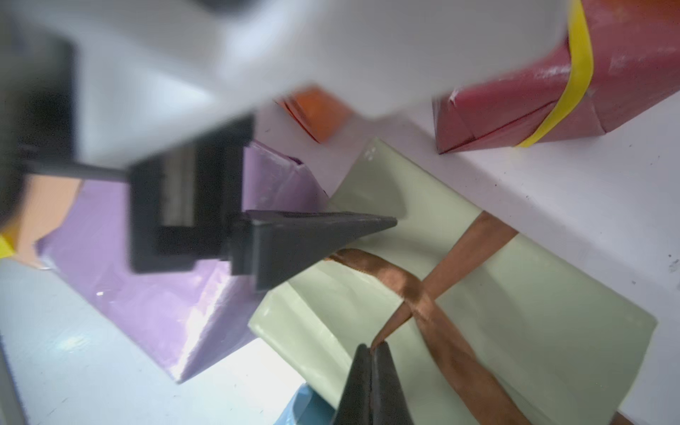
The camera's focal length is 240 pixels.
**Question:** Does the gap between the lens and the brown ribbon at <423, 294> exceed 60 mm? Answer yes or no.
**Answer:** yes

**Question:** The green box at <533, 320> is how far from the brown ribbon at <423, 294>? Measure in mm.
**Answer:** 53

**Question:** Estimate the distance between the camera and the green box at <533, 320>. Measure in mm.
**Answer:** 117

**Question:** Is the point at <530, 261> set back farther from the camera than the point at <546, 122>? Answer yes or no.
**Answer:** no

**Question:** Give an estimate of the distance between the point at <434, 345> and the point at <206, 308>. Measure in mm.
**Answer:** 120

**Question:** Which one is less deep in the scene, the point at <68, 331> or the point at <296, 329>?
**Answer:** point at <296, 329>

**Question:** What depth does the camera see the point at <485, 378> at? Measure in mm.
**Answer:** 114

